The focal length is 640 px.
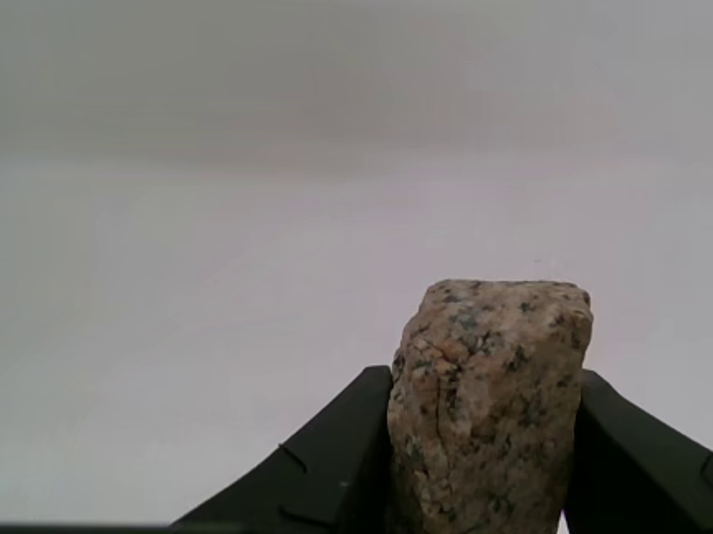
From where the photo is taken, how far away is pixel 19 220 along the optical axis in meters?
0.27

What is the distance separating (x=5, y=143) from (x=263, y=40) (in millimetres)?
110

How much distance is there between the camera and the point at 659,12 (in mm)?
293

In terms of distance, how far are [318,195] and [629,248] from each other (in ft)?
0.47

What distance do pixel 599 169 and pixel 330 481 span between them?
0.849 feet

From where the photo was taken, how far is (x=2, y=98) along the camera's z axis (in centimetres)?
26.8

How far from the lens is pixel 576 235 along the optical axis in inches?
11.23

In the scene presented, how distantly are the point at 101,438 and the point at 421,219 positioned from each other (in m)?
0.16

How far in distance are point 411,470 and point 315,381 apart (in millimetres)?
201

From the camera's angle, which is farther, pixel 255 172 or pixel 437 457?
pixel 255 172

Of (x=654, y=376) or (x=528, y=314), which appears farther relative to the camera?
(x=654, y=376)

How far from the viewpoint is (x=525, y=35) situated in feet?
0.94

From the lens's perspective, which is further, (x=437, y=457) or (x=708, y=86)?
(x=708, y=86)

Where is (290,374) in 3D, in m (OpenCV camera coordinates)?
(-0.027, 0.045, 0.272)

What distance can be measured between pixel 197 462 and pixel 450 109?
0.605ft

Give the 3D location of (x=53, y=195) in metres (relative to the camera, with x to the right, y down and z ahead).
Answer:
(-0.120, -0.028, 0.268)

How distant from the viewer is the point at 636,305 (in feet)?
0.94

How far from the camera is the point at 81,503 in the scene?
262 millimetres

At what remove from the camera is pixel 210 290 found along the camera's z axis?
0.890ft

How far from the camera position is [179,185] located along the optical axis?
0.27 meters

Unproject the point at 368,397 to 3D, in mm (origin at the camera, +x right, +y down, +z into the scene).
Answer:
(2, 19, 91)
